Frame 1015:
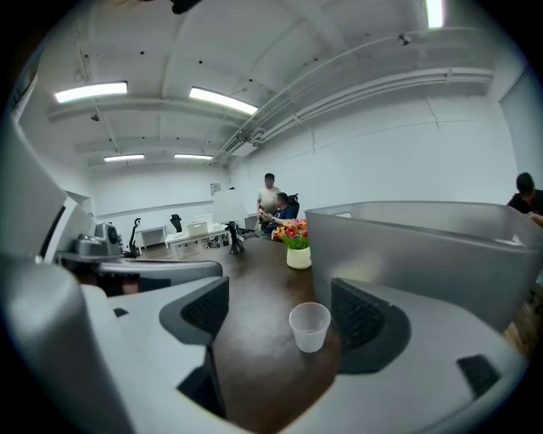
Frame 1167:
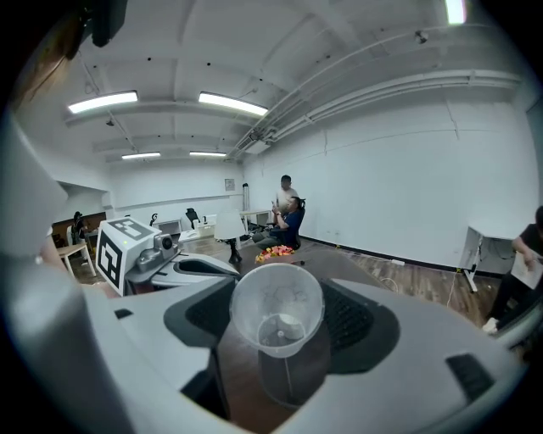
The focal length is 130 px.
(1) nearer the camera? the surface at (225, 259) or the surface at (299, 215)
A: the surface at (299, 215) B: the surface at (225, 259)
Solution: B
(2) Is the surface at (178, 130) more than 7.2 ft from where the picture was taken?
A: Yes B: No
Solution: A
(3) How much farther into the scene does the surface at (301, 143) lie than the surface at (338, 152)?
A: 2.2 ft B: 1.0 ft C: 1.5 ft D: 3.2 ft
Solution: A
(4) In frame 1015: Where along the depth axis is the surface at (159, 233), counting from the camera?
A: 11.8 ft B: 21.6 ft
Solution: A
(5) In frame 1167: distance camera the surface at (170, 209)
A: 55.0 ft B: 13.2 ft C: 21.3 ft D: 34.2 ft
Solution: B
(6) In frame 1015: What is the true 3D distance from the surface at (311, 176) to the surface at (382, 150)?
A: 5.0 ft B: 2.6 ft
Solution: A
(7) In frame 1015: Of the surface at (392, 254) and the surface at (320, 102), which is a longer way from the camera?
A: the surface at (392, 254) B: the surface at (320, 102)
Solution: B
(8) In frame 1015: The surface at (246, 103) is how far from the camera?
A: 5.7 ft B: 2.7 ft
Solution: A
